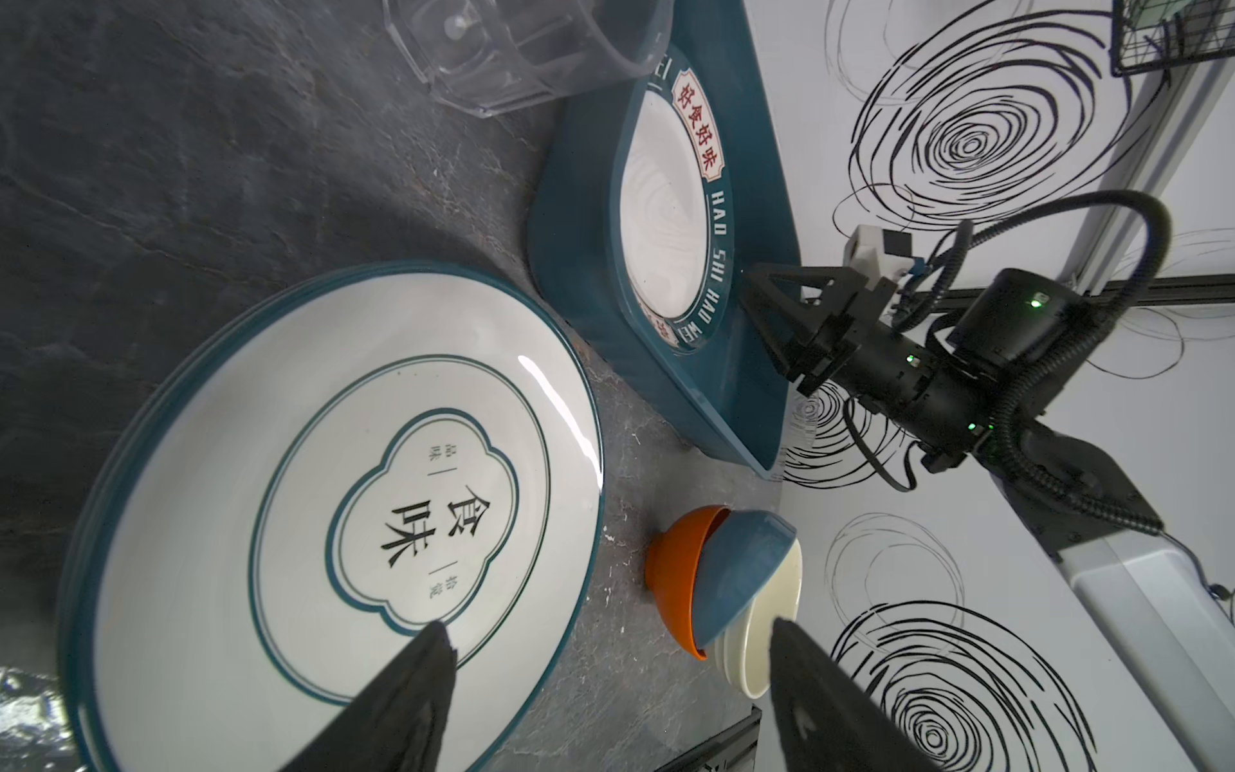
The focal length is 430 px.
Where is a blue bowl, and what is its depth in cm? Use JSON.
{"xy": [748, 545], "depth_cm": 30.8}
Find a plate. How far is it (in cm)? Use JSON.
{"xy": [349, 484], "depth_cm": 15.6}
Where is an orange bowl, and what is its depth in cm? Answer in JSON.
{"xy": [671, 567], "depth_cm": 33.4}
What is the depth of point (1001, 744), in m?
0.581
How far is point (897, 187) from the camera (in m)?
0.660
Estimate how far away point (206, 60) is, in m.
0.127
